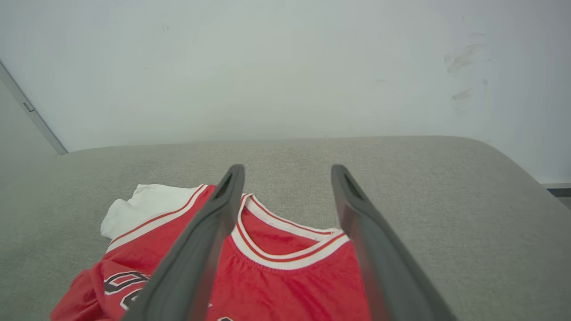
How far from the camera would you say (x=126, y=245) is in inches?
10.11

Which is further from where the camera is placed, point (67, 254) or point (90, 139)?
point (90, 139)

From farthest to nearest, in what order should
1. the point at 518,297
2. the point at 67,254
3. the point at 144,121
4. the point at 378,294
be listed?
the point at 144,121 → the point at 67,254 → the point at 518,297 → the point at 378,294

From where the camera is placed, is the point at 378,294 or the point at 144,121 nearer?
the point at 378,294

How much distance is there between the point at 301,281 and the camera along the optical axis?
218 millimetres

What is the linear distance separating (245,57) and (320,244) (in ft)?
1.667

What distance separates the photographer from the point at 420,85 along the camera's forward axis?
21.55 inches

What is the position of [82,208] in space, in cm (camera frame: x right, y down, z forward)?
(-34.1, 8.6, 35.6)

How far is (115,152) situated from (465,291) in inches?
27.88

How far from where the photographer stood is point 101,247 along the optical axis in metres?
0.286

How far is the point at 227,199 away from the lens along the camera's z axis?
0.275 ft

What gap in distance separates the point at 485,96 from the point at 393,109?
0.225m

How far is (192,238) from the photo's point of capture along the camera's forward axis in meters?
0.068

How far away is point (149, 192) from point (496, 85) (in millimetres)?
809

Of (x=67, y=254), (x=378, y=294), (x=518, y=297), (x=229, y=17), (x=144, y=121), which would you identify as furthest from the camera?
(x=144, y=121)

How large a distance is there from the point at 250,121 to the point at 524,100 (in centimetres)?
73.3

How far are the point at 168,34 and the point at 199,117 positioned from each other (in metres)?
0.236

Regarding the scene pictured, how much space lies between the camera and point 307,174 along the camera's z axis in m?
0.361

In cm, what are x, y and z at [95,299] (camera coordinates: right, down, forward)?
(-18.3, 13.7, 20.0)

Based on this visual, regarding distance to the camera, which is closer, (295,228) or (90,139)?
(295,228)

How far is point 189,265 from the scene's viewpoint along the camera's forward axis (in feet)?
0.201

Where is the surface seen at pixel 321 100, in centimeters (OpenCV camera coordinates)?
(10.3, -16.0, 60.6)

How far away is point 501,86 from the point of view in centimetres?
51.6
